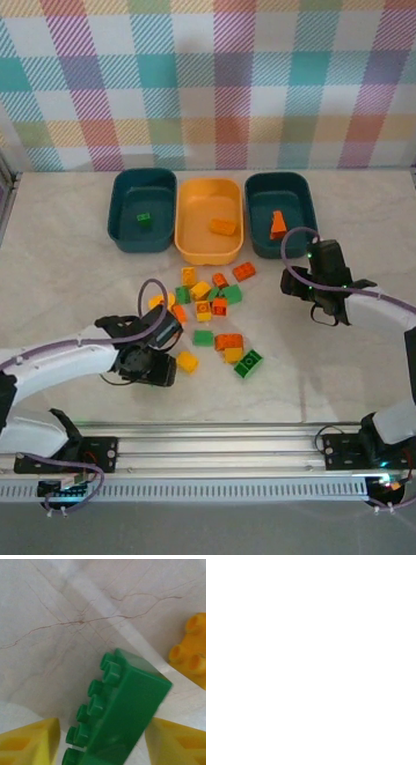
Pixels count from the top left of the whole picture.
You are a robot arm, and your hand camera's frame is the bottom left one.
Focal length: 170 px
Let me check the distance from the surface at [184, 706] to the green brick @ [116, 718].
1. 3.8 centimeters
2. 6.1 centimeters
2
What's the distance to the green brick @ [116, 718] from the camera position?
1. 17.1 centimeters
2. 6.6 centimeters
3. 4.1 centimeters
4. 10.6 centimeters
2
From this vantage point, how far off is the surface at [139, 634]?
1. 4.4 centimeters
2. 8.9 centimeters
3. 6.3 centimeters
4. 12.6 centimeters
2
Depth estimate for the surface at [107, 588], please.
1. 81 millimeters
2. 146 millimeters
1
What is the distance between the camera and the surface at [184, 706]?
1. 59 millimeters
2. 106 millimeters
2
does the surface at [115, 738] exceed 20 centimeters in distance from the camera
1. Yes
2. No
2
